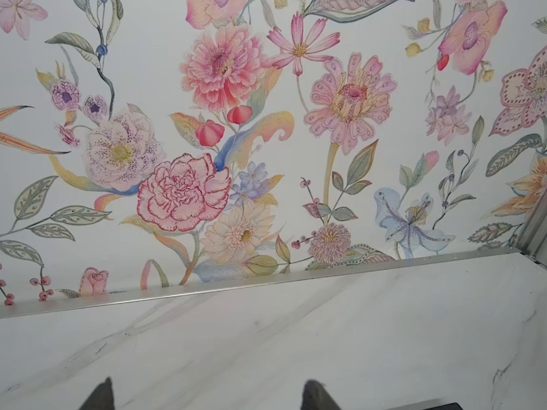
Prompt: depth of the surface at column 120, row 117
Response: 441 millimeters

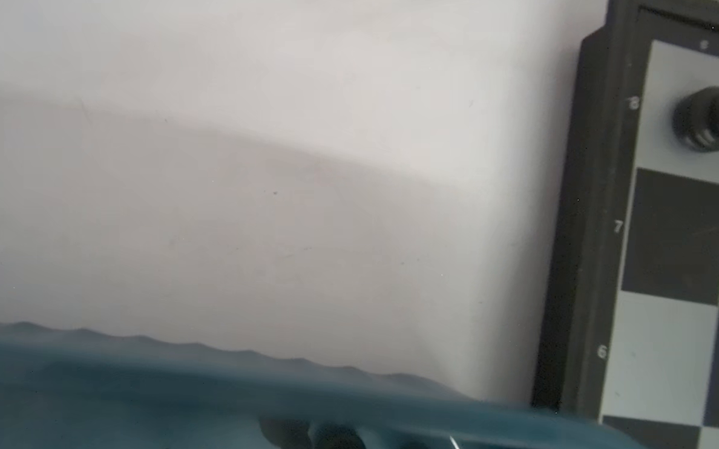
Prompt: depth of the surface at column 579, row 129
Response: 150 millimeters

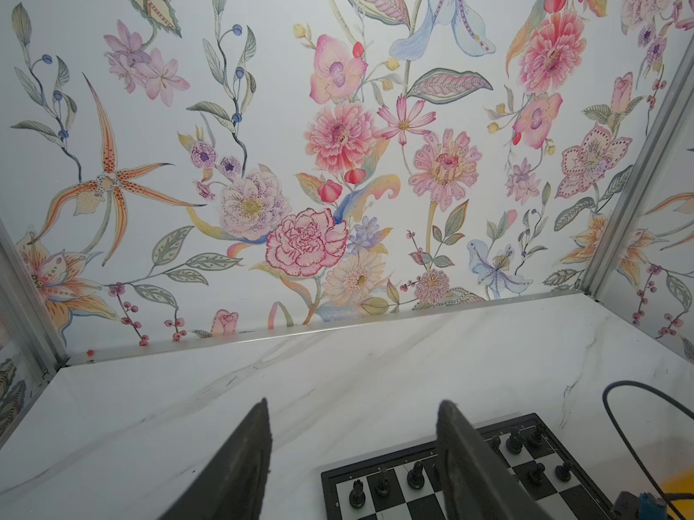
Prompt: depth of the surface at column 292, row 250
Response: 562 millimeters

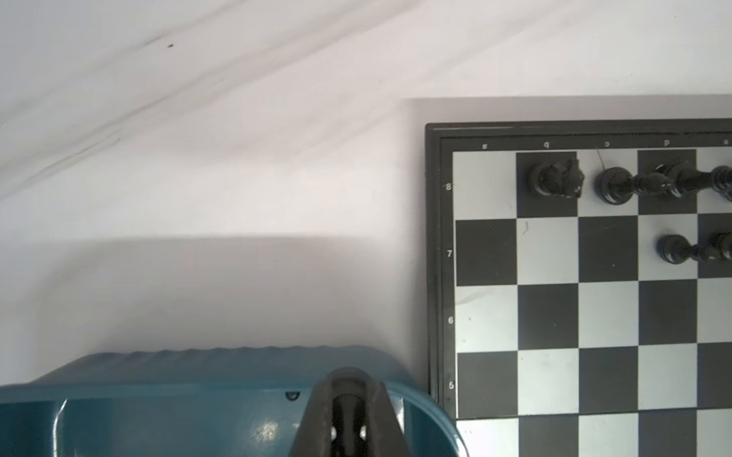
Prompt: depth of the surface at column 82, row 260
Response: 198 millimeters

